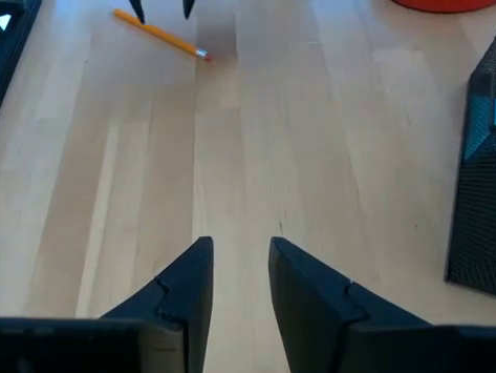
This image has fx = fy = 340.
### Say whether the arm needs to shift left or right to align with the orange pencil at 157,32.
left

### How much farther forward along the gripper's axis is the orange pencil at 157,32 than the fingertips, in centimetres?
36.7 cm

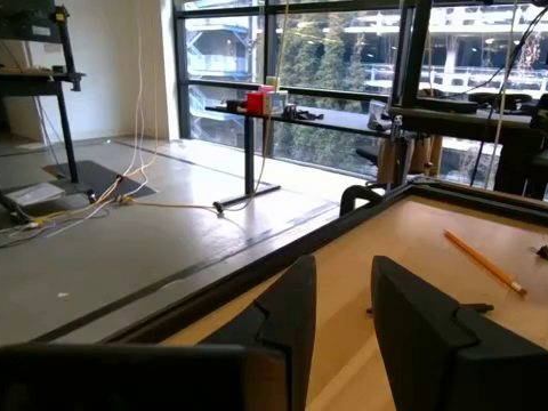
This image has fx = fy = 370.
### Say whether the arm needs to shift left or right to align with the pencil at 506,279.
right

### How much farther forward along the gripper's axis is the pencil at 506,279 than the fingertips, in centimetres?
32.0 cm

